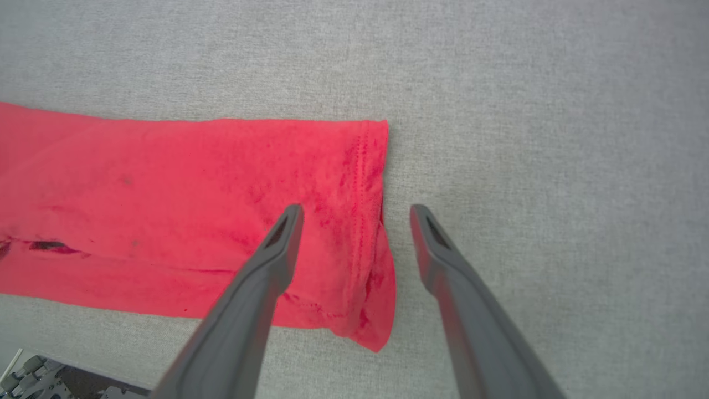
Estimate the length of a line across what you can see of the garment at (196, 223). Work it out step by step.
Real size ~ 12.5 cm
Edge pixels: (192, 317), (201, 122)
Size in pixels = sqrt((201 - 192)**2 + (317 - 122)**2) = 195 px
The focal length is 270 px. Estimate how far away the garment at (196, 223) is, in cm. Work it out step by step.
Depth = focal length * real size / size in pixels = 270 * 12.5 / 195 = 17.3 cm
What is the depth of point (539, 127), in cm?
17.2
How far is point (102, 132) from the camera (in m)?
0.174
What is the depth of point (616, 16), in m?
0.182
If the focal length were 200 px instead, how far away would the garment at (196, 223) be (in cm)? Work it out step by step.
Depth = focal length * real size / size in pixels = 200 * 12.5 / 195 = 12.8 cm
